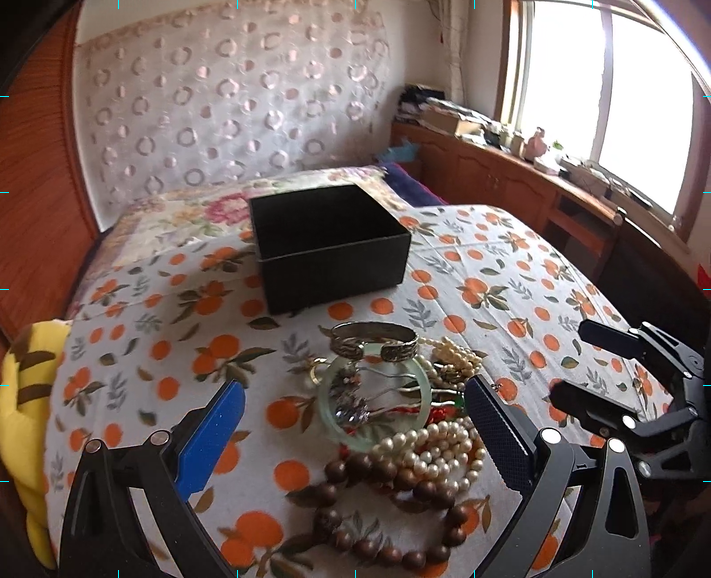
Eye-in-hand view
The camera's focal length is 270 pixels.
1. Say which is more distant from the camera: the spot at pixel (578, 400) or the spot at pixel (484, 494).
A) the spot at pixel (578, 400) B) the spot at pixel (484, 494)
B) the spot at pixel (484, 494)
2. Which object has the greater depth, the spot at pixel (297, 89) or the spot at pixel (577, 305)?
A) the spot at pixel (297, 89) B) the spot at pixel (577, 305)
A) the spot at pixel (297, 89)
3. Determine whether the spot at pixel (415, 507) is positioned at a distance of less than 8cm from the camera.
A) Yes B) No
B) No
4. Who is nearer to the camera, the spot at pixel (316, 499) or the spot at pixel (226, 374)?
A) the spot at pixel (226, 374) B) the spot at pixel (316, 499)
B) the spot at pixel (316, 499)
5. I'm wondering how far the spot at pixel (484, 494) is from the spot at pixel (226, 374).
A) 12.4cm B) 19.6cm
B) 19.6cm
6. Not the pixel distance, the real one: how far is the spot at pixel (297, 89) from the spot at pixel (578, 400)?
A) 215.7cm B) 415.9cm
A) 215.7cm
